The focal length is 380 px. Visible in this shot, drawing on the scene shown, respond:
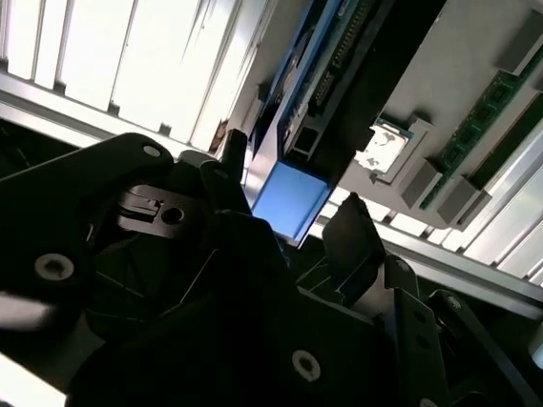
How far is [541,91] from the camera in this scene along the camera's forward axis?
0.858ft

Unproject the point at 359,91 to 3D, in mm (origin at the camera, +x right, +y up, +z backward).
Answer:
(28, 35, -120)

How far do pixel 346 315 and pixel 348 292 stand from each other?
33 mm

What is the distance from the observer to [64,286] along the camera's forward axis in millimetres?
60

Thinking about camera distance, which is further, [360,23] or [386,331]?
[360,23]

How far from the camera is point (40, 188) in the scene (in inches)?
2.94

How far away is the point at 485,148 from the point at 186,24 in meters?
0.236

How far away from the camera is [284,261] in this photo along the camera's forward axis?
0.288 ft

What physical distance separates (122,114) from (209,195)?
20.9 centimetres

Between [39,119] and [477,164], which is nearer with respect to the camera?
[39,119]

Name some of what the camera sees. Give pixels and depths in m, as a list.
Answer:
- disk (292, 196): 0.134 m

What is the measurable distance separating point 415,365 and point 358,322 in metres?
0.017

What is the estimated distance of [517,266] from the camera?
0.358 meters

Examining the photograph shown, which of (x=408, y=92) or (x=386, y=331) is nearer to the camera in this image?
(x=386, y=331)

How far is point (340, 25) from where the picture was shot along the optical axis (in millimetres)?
121

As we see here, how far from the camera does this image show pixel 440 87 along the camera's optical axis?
0.266m

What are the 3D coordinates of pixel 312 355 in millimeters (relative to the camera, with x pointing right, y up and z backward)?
(7, -27, -67)

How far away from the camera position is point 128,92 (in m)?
0.271
